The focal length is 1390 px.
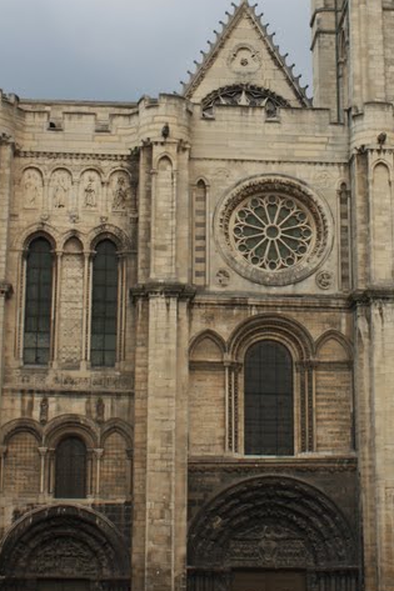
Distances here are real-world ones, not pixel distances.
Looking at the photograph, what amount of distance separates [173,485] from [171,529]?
1.06 meters

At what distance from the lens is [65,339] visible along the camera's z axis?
37370 millimetres

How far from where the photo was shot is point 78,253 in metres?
38.1

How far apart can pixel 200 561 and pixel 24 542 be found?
448 cm

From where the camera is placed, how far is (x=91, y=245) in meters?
38.0

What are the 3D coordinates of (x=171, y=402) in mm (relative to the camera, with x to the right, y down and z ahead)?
(-625, 2705, 35602)

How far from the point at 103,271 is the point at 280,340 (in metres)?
5.18

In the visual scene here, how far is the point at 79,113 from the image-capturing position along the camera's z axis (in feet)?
127

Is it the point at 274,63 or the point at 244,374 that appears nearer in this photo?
the point at 244,374

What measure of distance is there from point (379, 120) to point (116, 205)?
7659 millimetres

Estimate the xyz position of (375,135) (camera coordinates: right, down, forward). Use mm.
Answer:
(4950, -4423, 38241)

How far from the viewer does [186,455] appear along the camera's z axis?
119 ft

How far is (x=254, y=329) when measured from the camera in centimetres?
3797

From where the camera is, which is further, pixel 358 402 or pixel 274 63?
pixel 274 63

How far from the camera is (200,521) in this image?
3628cm

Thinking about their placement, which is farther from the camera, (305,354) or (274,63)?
(274,63)

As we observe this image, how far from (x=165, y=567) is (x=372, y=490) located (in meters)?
5.59

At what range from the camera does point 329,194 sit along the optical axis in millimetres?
39110

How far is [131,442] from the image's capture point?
3655 cm

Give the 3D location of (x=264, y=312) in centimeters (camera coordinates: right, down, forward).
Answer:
(183, 47, 3779)

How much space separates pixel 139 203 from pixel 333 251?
18.3 ft
